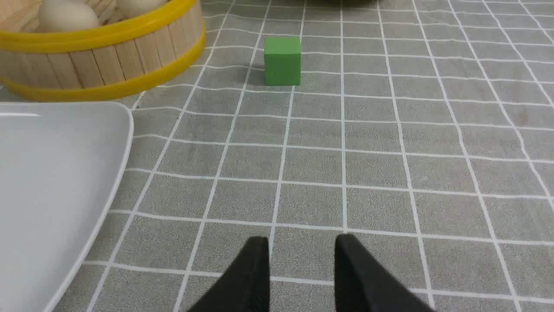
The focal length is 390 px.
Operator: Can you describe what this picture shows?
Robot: A gripper's dark fingers reach over a grey surface with a grid of white lines, where a green cube sits near a basket of pale, rounded objects and part of a white tray or dish.
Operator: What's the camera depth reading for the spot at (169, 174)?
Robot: Roughly 29 cm from the viewpoint.
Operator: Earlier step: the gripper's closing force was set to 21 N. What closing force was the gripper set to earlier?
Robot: 21 N
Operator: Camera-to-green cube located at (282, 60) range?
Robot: About 35 cm.
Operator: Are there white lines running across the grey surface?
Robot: Yes, white lines form a grid across it.
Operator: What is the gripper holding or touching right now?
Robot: Nothing, it looks empty.
